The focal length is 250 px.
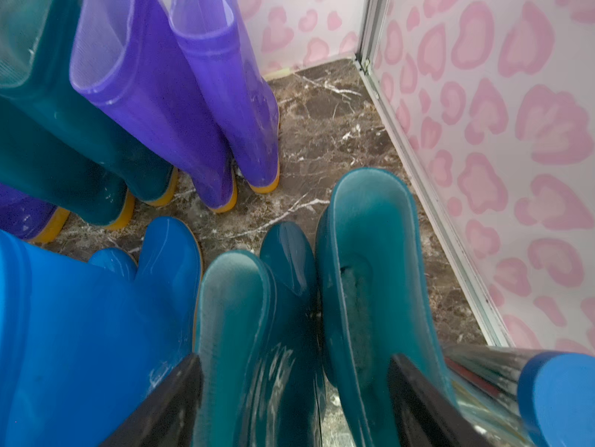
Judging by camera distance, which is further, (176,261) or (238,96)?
(176,261)

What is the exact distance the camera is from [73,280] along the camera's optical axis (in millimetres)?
183

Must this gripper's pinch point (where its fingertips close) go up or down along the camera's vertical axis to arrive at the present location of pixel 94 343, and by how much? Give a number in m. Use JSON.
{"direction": "down", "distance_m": 0.035}

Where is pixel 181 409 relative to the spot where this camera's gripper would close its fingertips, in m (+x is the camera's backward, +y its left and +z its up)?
(0.017, 0.035, -0.004)

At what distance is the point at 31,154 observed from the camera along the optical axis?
0.875 ft

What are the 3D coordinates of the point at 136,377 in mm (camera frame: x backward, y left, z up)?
(-226, 149, -133)

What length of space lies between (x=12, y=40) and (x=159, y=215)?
10.61 inches

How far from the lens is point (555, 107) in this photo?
0.272 metres

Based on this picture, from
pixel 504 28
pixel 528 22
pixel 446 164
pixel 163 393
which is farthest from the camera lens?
pixel 446 164

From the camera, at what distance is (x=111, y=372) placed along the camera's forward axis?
0.199 meters

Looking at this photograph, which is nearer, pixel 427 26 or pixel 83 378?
pixel 83 378

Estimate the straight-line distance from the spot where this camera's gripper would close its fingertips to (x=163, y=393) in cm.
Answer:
4.4

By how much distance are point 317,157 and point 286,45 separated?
0.250m

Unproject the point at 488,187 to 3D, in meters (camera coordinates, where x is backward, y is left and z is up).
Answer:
(-0.377, -0.282, 0.049)

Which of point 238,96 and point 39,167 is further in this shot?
point 39,167

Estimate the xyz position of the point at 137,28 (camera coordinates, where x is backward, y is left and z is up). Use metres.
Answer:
(-0.198, 0.129, 0.146)

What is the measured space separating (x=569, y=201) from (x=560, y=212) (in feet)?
0.053

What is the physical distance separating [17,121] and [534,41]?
1.794ft

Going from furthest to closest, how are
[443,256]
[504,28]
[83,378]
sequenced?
[443,256], [504,28], [83,378]

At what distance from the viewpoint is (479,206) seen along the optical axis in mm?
402

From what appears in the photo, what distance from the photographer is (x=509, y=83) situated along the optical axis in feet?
1.016

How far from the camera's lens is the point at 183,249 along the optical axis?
0.377 metres

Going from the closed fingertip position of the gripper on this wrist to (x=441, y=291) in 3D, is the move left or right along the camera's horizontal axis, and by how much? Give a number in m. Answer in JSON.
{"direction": "right", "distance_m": 0.217}

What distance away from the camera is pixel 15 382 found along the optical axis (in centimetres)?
12.6

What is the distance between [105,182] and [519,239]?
24.24 inches

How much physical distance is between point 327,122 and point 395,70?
180 mm

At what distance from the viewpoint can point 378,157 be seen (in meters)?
0.462
